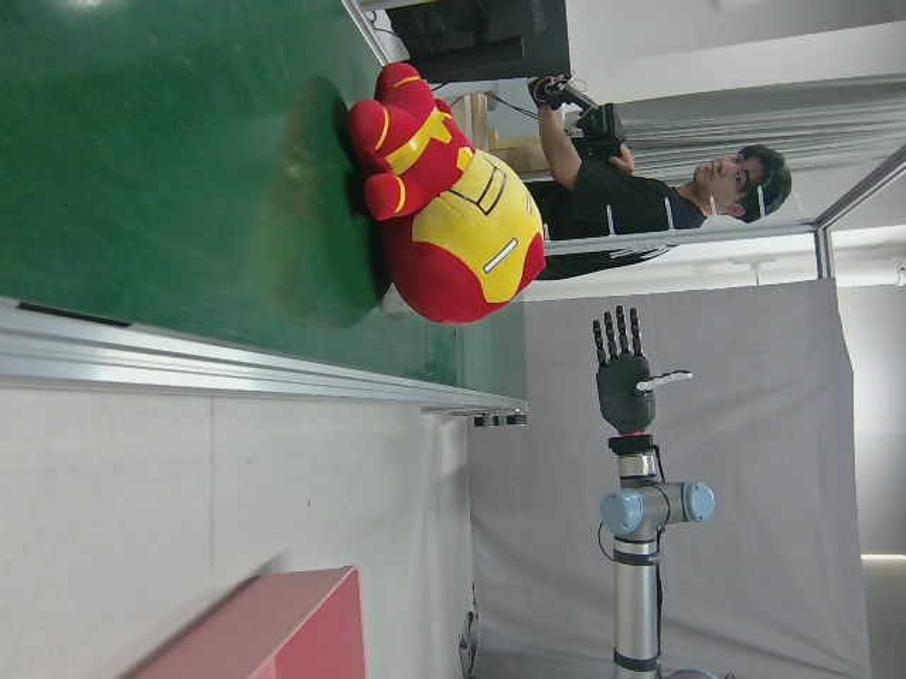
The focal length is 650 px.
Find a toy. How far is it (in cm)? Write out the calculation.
Location: (457, 215)
Endpoints: (384, 244), (480, 152)
Size in pixels = √((480 − 384)² + (244 − 152)²) = 133 px
True size ≈ 9.6 cm
Distance from the camera = focal length × true size / size in pixels = 650 × 9.6 / 133 = 46.9 cm
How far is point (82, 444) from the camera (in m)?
0.455
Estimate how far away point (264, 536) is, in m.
0.691
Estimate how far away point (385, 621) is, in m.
1.033
